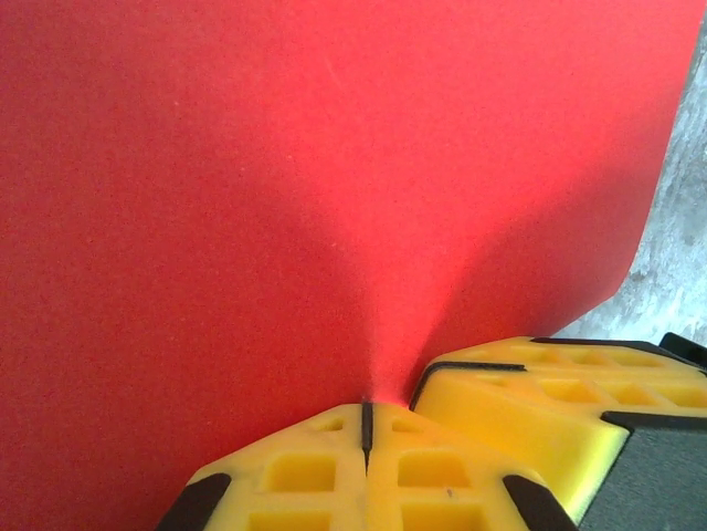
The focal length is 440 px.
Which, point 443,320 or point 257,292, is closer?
point 257,292

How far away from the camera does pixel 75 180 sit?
0.156ft

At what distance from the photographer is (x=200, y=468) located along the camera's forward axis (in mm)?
69

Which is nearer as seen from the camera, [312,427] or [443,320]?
[312,427]

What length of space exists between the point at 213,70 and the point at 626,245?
152mm

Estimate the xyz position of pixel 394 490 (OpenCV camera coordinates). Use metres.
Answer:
(0.005, 0.031, 0.059)

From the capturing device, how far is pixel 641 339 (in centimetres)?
22.6

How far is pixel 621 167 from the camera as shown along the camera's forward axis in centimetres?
13.2

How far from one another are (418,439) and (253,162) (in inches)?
2.04

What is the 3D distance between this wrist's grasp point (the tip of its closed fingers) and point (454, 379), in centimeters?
2.2

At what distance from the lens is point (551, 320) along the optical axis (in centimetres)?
13.6

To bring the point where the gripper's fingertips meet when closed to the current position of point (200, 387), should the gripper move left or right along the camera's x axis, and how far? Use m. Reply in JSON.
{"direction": "left", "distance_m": 0.025}

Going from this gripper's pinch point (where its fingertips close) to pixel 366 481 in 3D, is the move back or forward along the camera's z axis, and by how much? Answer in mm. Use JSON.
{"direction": "back", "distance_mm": 32}

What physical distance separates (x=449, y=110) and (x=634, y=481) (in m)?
0.07

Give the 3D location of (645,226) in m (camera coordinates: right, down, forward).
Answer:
(0.116, -0.016, 0.174)

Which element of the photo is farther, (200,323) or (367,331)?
(367,331)

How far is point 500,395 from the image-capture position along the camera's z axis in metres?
0.09

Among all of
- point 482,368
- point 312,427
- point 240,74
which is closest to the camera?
point 240,74

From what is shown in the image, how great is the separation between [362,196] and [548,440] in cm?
5.6

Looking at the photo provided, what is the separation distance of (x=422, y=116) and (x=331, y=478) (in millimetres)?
63

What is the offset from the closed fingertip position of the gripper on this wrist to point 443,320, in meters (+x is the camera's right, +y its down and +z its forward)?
(0.018, -0.023, 0.007)

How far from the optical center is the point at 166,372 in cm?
6.1

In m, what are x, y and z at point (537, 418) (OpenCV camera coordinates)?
(0.033, 0.028, 0.080)

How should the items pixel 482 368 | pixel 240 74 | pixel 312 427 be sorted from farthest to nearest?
1. pixel 482 368
2. pixel 312 427
3. pixel 240 74

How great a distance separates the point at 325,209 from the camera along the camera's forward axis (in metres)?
0.07

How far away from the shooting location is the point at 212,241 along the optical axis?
0.06m

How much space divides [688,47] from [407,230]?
4.83 inches
